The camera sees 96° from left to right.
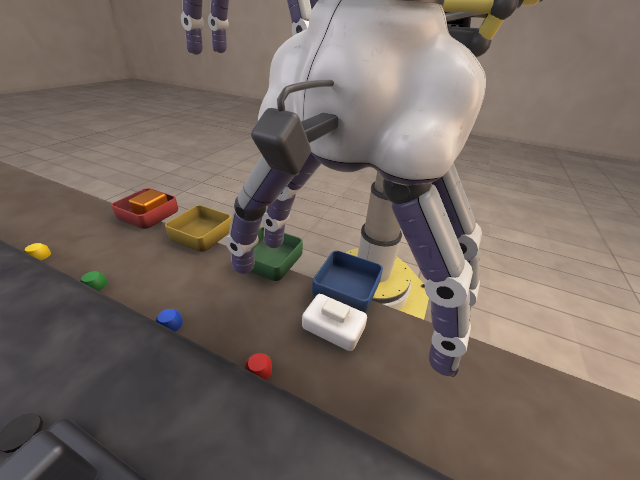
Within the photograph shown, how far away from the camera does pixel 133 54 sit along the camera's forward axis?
5.598 metres

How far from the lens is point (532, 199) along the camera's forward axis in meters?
2.415

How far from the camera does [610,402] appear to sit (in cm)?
30.5

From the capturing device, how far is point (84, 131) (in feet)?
10.517

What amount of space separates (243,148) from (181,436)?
3.106 meters

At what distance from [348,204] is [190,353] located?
1.992 meters

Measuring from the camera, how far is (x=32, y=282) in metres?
0.321

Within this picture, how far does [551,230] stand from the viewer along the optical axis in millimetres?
2041

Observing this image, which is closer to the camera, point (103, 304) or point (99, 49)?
point (103, 304)

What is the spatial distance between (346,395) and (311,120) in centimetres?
26.7

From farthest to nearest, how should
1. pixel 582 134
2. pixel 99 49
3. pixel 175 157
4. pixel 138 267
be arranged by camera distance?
pixel 99 49 → pixel 582 134 → pixel 175 157 → pixel 138 267

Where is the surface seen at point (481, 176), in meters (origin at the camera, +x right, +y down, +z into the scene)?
(1.532, -0.603, 2.751)

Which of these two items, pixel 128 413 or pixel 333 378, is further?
pixel 333 378

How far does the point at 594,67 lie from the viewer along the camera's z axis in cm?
306.0

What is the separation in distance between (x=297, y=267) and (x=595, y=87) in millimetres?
3901

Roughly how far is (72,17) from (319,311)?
7.150 m

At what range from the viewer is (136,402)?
0.228 meters

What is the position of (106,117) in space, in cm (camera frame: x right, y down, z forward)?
(-269.9, -154.9, 366.5)

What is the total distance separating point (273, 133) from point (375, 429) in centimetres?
28.0

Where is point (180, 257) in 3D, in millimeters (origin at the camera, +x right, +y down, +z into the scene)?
(-219, 27, 454)

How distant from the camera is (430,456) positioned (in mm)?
259

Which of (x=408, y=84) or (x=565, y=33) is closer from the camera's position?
(x=408, y=84)

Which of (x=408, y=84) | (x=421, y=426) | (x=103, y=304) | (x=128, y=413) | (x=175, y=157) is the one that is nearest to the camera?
(x=408, y=84)
